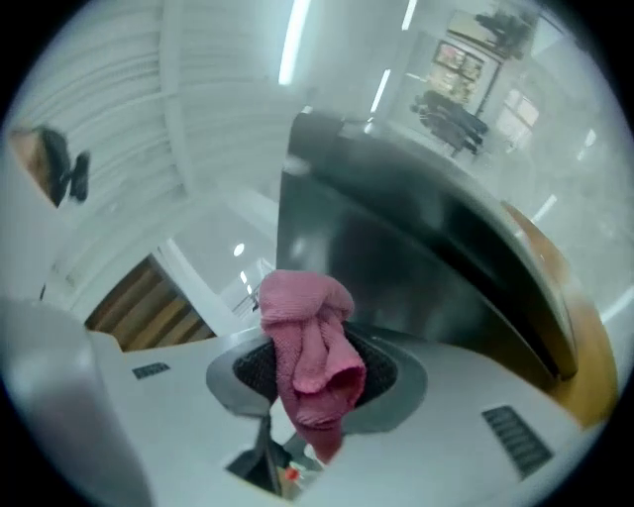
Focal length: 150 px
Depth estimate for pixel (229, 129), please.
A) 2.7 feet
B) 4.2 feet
B)

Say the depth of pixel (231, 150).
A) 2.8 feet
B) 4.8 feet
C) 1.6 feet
B)

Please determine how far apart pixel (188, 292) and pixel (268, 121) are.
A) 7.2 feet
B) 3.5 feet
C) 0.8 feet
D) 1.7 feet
A)

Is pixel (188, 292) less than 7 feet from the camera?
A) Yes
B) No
A)

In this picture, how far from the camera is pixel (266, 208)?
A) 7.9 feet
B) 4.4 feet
B)

